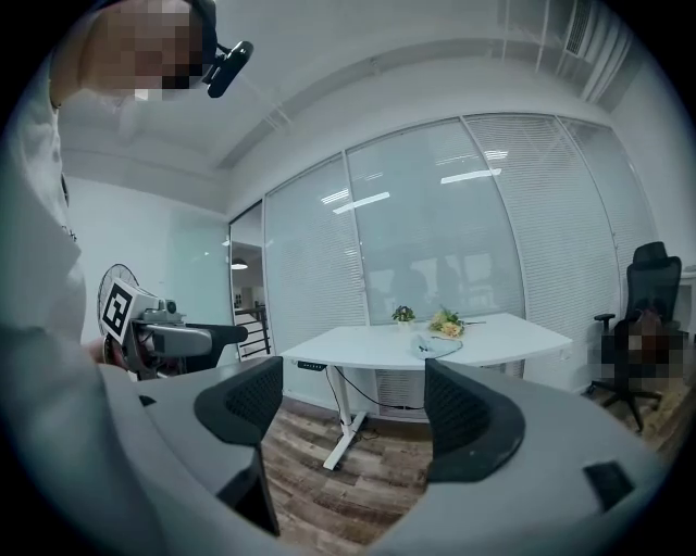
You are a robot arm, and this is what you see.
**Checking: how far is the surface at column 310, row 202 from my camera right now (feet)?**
4.8 feet

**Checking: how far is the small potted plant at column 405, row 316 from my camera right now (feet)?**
2.7 feet

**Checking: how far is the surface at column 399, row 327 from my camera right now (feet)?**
2.9 feet

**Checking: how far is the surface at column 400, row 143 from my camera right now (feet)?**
3.6 feet

